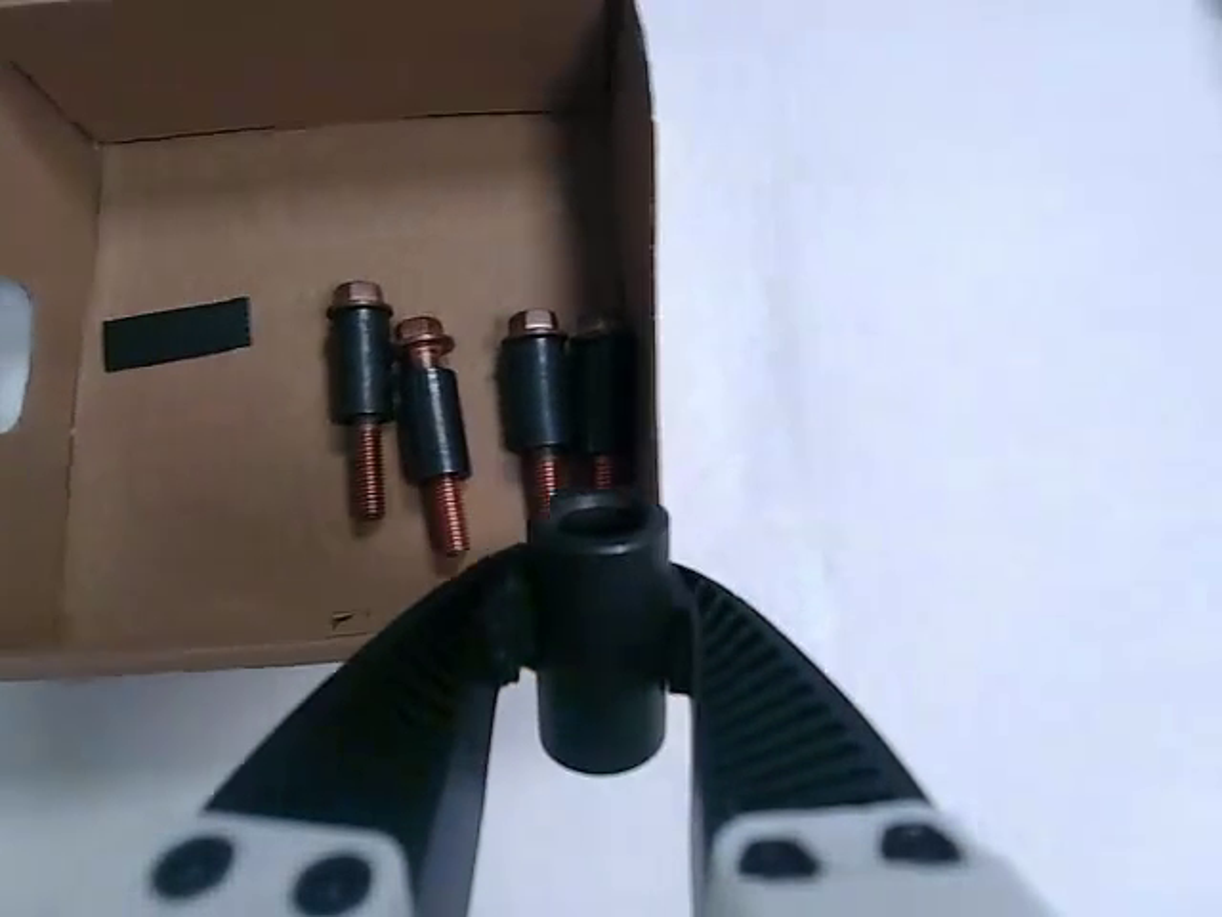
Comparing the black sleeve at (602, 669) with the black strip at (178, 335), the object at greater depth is the black strip.
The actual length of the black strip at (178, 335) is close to 0.047 metres.
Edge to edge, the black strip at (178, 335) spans 0.017 metres.
